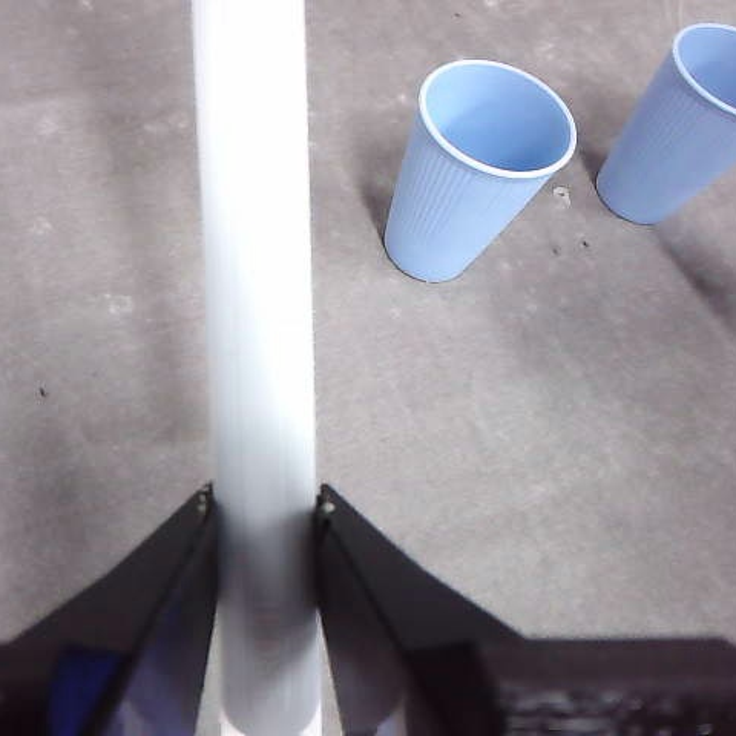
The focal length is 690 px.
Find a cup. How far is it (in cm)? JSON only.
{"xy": [491, 131], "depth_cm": 39.8}
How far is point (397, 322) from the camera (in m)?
0.416
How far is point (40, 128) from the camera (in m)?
0.449
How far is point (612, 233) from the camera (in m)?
0.475
